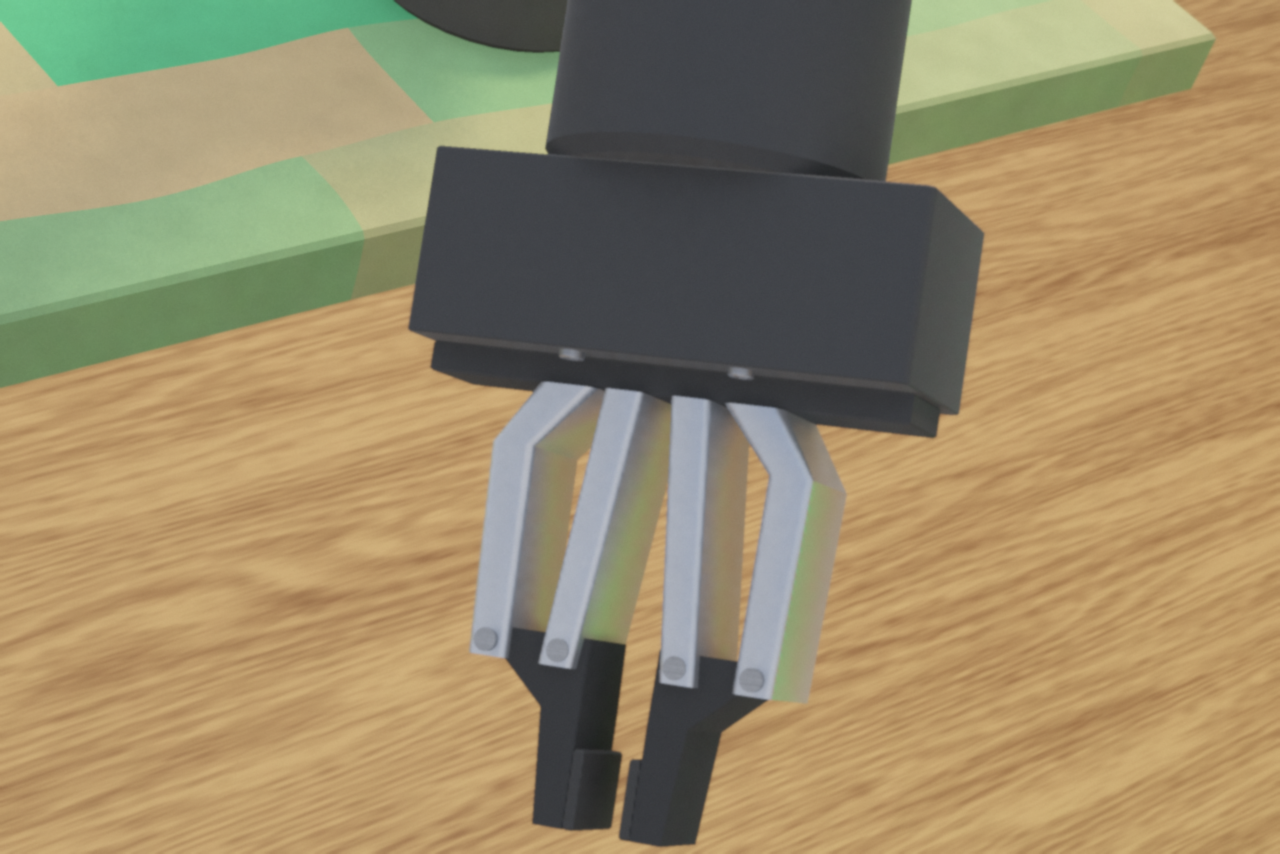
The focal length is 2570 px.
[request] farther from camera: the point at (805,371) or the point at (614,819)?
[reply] point at (614,819)
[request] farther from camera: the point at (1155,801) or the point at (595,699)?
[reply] point at (1155,801)
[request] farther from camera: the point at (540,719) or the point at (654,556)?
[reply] point at (654,556)
